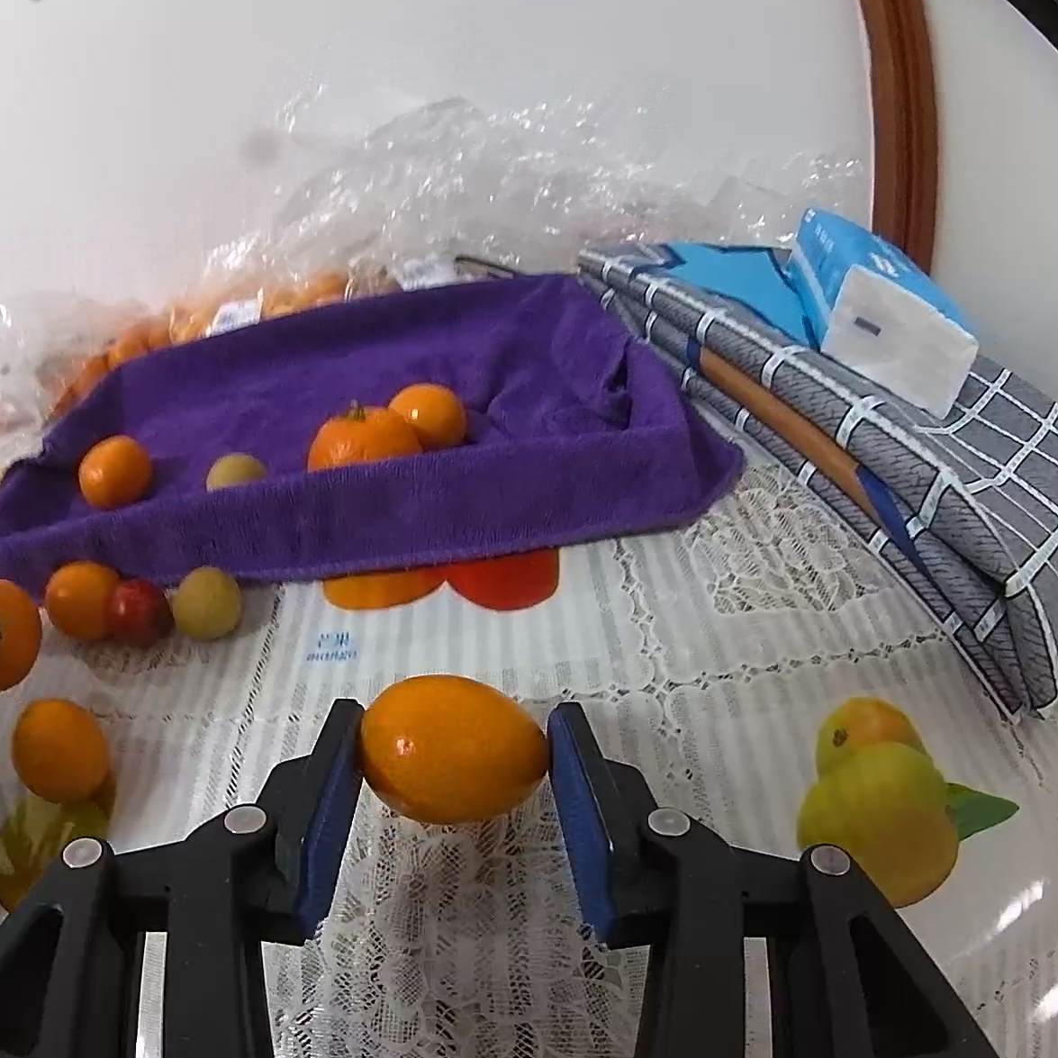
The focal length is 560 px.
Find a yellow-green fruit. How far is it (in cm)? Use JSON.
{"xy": [206, 602], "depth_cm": 17.3}
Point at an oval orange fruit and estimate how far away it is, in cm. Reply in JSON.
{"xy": [454, 748], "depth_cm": 10.3}
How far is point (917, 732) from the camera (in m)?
0.117
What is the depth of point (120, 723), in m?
0.161
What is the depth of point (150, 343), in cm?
42.3
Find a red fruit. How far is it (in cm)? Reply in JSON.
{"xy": [139, 609], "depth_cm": 17.7}
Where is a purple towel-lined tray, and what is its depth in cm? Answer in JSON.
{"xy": [447, 521], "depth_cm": 18.3}
